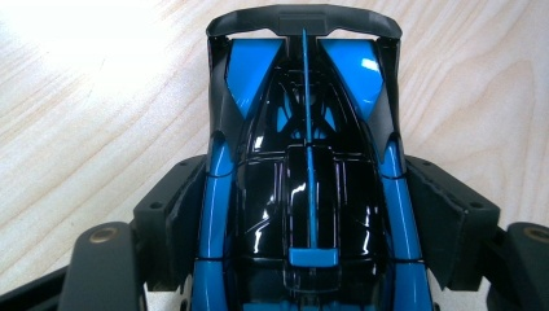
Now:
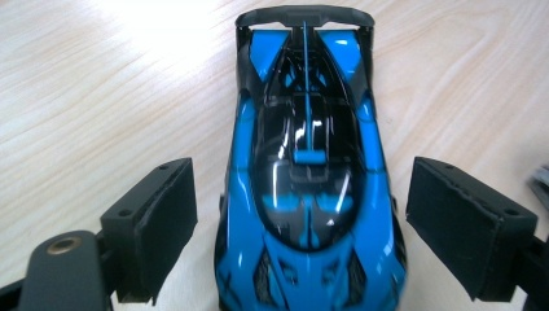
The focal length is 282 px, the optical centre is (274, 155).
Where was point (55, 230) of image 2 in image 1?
out of view
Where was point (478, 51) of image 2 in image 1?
out of view
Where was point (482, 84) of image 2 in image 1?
out of view
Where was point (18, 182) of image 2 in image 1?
out of view
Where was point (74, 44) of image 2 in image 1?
out of view
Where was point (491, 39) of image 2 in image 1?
out of view
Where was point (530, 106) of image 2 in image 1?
out of view
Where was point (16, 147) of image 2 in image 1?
out of view
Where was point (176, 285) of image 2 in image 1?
out of view
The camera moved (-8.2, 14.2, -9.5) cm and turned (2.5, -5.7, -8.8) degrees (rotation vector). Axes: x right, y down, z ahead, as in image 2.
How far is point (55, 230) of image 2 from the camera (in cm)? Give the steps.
Same point in image 1: out of view, so can't triangulate
Estimated depth ≈ 12.6 cm
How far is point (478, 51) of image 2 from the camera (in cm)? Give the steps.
Same point in image 1: out of view, so can't triangulate
Estimated depth ≈ 17.2 cm
